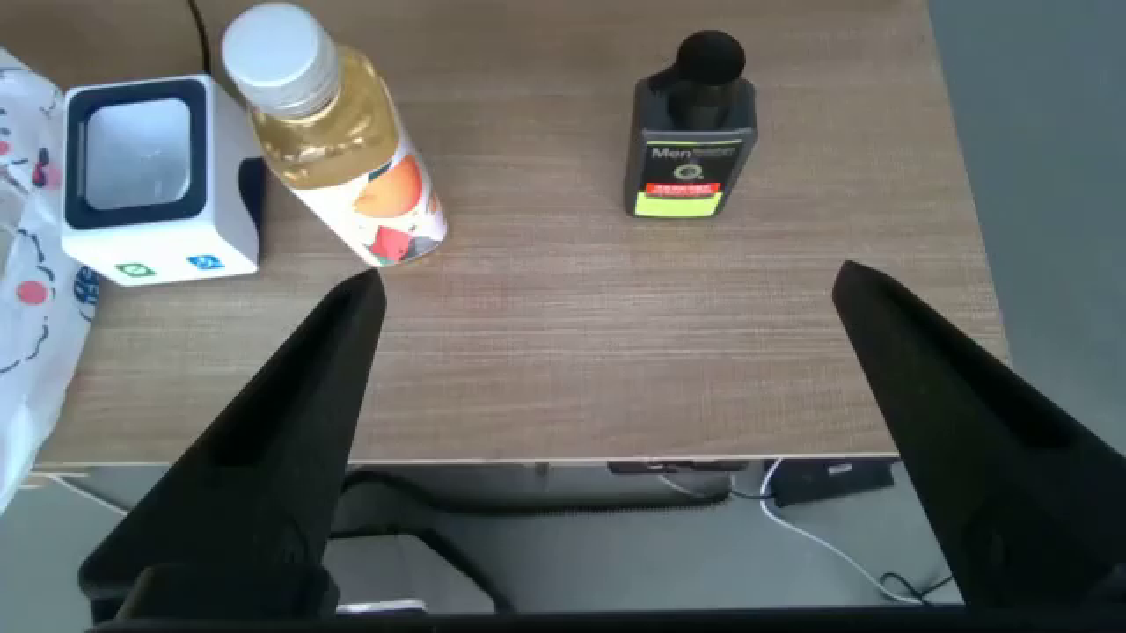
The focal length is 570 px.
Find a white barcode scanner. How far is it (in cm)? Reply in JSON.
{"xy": [152, 176], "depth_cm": 34.1}
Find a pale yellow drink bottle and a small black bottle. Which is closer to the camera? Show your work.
Pale yellow drink bottle: pixel (343, 150), depth ≈ 24.6 cm
Small black bottle: pixel (692, 143), depth ≈ 29.3 cm
Depths: 24.6 < 29.3
Closer to the camera: pale yellow drink bottle
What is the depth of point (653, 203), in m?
0.356
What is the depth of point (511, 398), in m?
0.347
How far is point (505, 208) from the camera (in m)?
0.383
